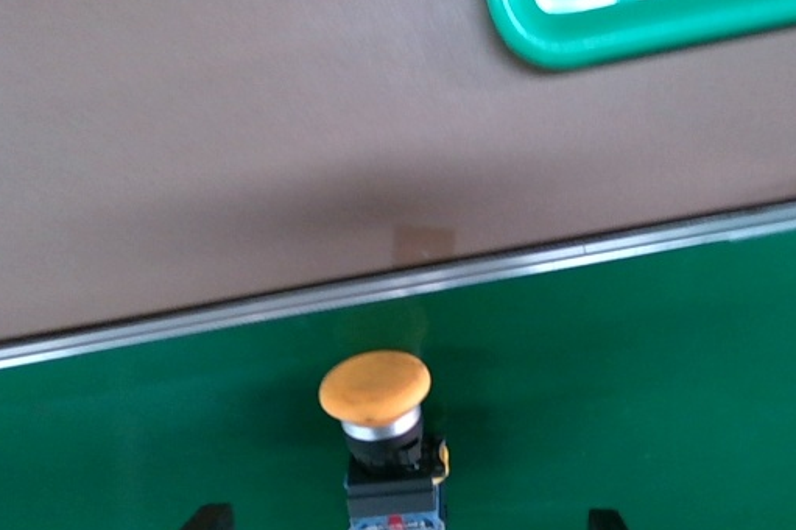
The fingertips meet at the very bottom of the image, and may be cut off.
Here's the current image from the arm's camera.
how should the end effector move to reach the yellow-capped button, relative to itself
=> Left by 0.017 m, up by 0.026 m, forward by 0.050 m.
